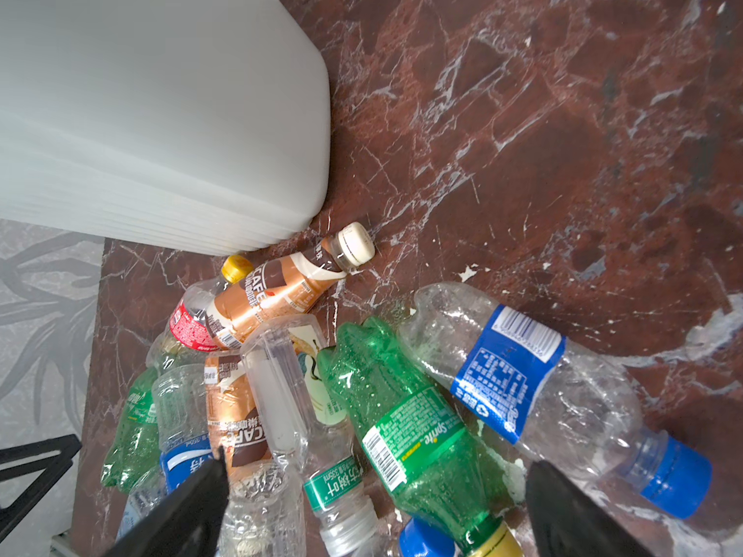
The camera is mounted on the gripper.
**For a person standing opposite the camera and facing it, which side of the blue cap @ (x=680, y=484) is the green bottle @ (x=422, y=450) on from their point of view, left or right?**
right

**From the camera's view, a person staring at the blue cap @ (x=680, y=484) hears 'look at the green bottle @ (x=422, y=450)'. Which way do they turn, left or right?**
left

